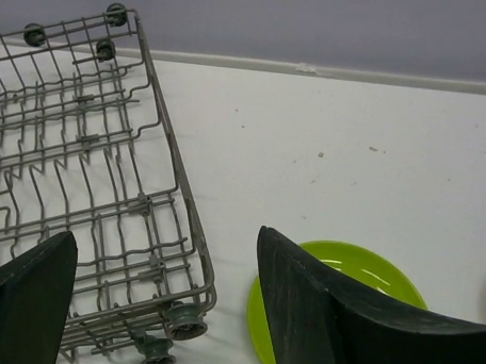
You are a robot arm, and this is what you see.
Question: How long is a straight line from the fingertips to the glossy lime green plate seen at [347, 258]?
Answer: 30.0 centimeters

